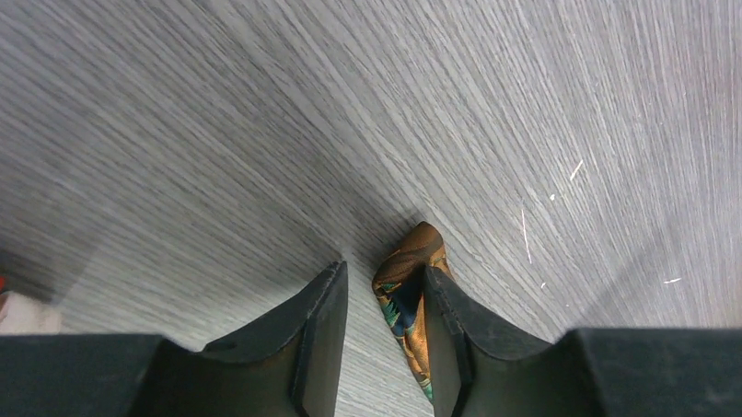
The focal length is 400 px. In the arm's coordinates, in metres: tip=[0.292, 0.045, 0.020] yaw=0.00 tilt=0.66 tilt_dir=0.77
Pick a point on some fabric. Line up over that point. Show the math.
Fabric: at (397, 284)
Going straight down, the gripper lands at: (381, 269)
Offset right in the picture ~ 0.004 m
Offset up in the picture ~ -0.005 m
Picture right, in the arm's axes = (cos(yaw), sin(yaw)) = (cos(0.00), sin(0.00)) = (1.000, 0.000)
Picture up, in the arm's axes = (-sin(yaw), cos(yaw)) = (0.000, 1.000)
Move = offset right * picture right + offset up * picture up = 0.004 * (1.000, 0.000) + (-0.005) * (0.000, 1.000) = (0.004, -0.005) m
New position = tip + move = (0.292, 0.045) + (0.004, -0.005) = (0.296, 0.040) m
Distance to move = sqrt(0.004**2 + (-0.005)**2) = 0.006 m
Lined up to begin with (within 0.02 m)? 0.006 < 0.02, so yes
